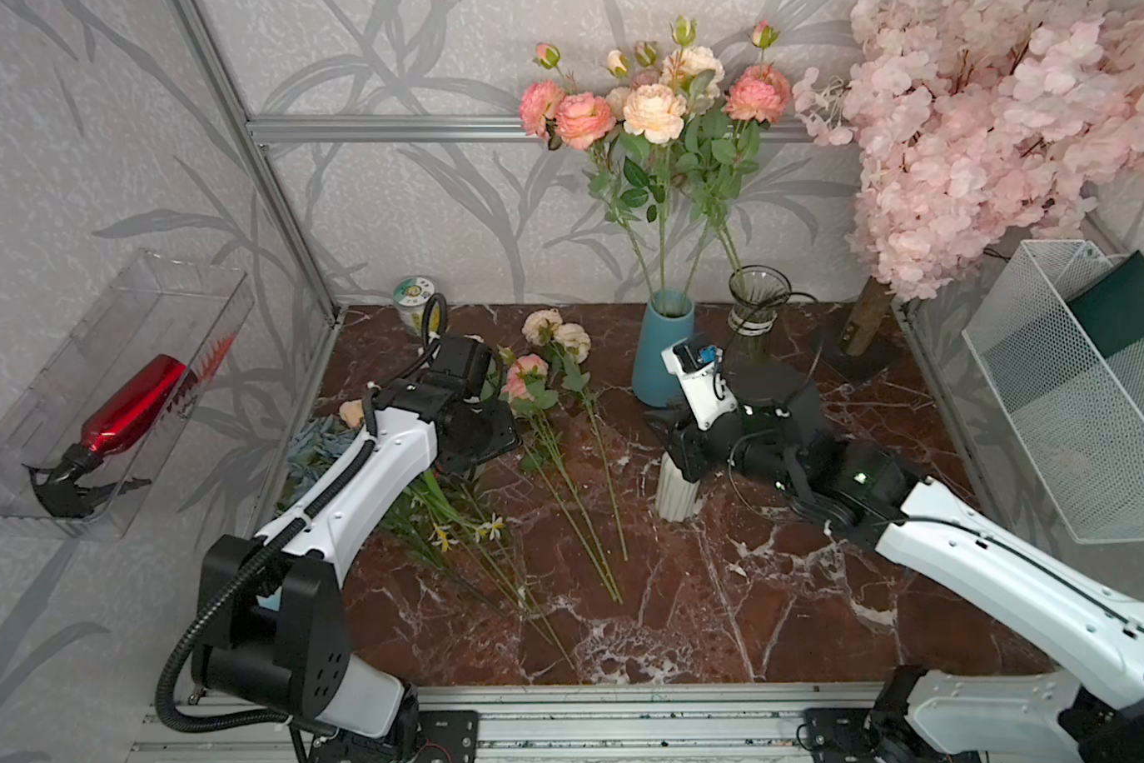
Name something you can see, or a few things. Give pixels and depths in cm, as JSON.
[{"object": "cream peach rose stem", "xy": [719, 171], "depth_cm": 85.7}, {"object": "single pink rose stem", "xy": [758, 96], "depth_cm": 78.8}, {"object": "pink peach rose stem", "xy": [552, 109], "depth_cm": 80.0}, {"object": "cream rose cluster stem", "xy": [663, 115], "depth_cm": 71.6}, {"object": "pink cherry blossom tree", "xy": [1015, 81], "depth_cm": 58.9}, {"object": "dark green card", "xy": [1131, 301], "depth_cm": 74.1}]
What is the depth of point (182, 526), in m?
0.85
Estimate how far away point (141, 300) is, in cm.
77.3
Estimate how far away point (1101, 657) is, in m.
0.41
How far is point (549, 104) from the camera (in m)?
0.80
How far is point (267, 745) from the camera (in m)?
0.77
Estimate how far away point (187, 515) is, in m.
0.85
